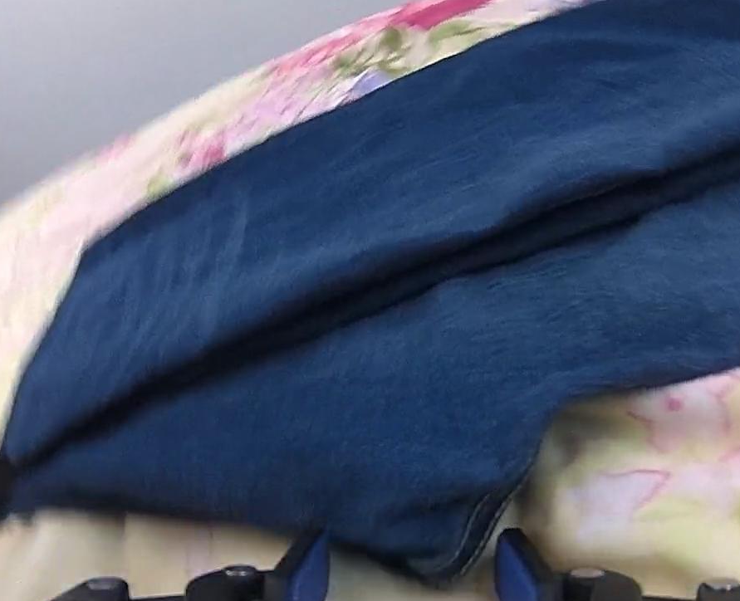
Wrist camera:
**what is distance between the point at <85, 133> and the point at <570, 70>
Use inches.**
83.0 inches.

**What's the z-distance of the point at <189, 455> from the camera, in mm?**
195 millimeters.

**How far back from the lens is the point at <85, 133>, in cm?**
201.1 centimeters.

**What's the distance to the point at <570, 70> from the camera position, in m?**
0.295 meters.

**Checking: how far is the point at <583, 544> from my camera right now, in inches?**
5.0 inches.

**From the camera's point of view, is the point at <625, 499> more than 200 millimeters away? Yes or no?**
No.

